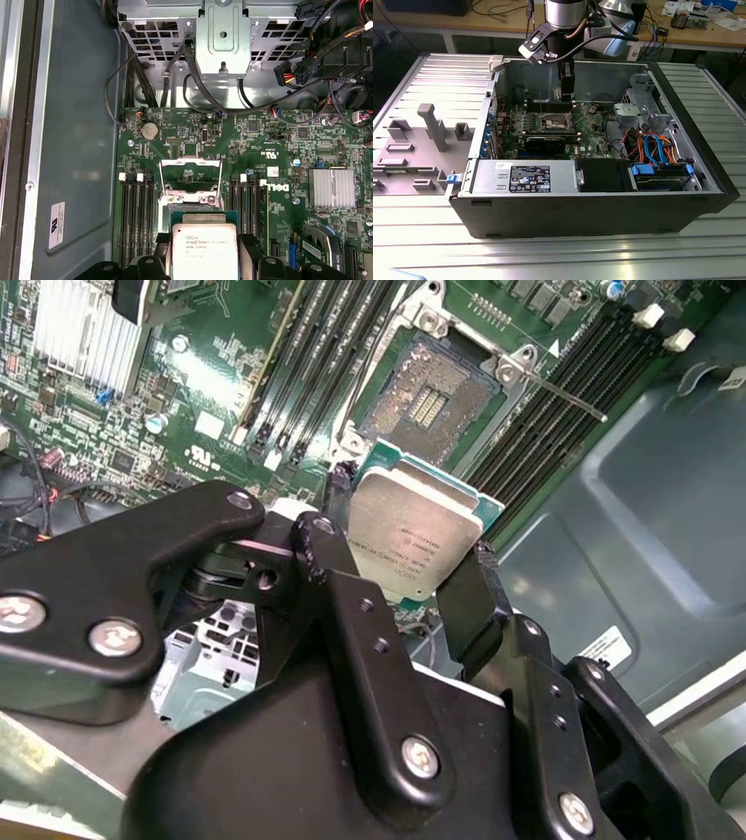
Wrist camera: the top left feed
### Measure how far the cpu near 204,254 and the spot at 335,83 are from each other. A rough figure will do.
24 cm

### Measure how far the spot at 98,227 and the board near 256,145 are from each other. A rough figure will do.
20 cm

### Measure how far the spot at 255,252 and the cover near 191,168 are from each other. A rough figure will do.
16 cm

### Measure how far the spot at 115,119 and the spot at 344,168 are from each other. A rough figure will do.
27 cm

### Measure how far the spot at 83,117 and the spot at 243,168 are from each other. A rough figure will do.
18 cm

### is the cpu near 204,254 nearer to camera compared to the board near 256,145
yes

